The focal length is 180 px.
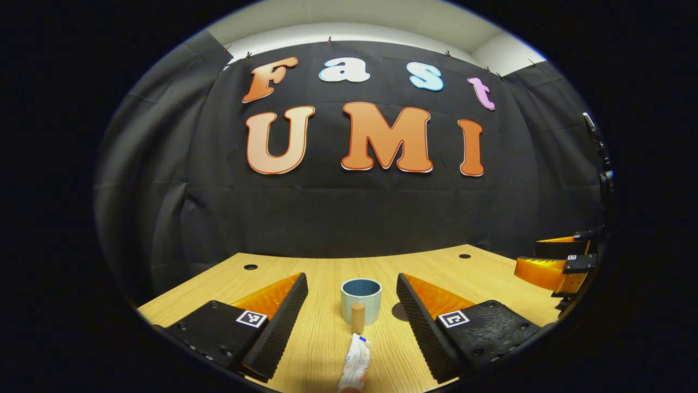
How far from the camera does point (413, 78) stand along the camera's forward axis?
62.1cm

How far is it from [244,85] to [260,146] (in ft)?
1.558

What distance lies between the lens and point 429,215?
72.7cm

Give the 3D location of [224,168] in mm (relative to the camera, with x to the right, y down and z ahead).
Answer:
(-601, -173, 687)

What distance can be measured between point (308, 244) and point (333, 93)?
79.3 centimetres

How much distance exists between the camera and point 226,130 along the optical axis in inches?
26.19

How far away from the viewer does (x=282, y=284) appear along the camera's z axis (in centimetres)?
11.8

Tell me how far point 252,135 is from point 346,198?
0.560m

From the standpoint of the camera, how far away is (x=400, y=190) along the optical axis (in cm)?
71.8

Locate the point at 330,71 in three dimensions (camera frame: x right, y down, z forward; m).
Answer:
(-0.085, -0.714, 0.636)

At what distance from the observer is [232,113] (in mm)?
654

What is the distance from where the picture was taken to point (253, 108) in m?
0.659

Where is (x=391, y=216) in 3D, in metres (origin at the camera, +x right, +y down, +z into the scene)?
(0.192, 0.082, 0.731)

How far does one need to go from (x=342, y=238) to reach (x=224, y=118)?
92.9cm

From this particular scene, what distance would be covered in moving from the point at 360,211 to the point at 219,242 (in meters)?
0.751

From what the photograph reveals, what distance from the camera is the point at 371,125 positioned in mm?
678

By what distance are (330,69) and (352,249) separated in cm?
99.8

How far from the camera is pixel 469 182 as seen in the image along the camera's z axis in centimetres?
71.0
